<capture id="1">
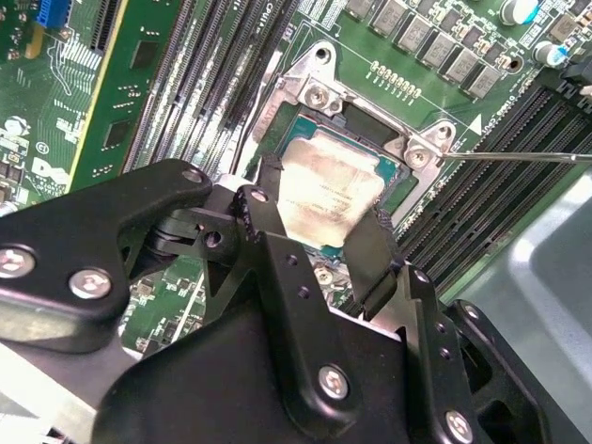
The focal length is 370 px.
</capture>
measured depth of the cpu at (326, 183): 15.0 cm
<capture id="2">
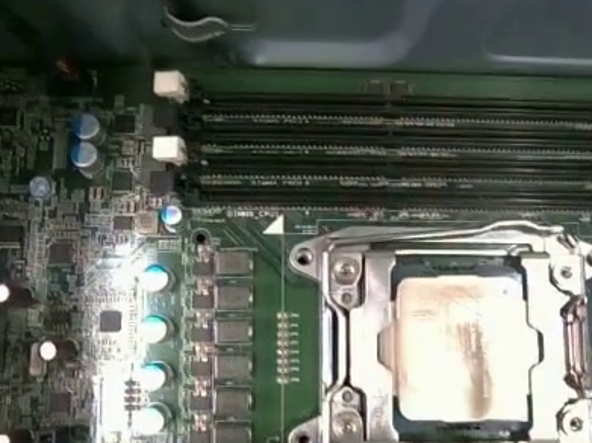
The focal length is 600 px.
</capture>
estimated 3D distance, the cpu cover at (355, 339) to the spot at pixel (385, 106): 7.6 cm
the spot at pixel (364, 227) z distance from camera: 18.9 cm
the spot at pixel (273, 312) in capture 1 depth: 7.3 cm
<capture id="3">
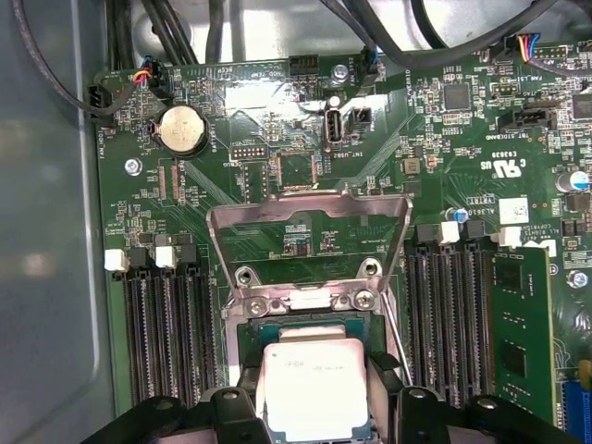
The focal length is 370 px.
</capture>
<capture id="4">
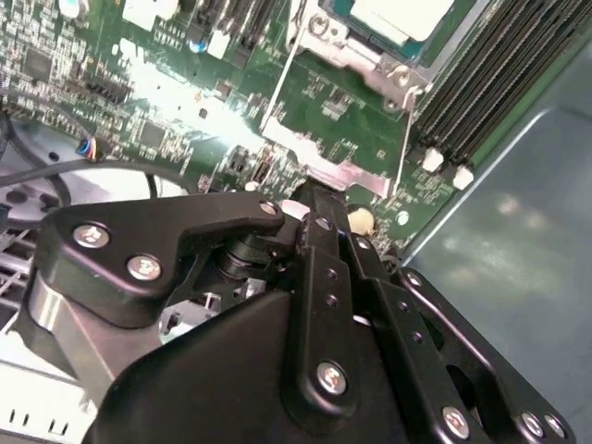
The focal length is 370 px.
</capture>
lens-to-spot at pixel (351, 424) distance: 6.3 cm
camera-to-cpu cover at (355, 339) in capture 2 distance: 17.8 cm
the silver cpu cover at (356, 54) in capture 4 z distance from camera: 16.6 cm
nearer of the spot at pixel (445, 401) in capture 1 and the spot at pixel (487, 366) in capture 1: the spot at pixel (445, 401) in capture 1
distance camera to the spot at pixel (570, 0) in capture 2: 16.3 cm
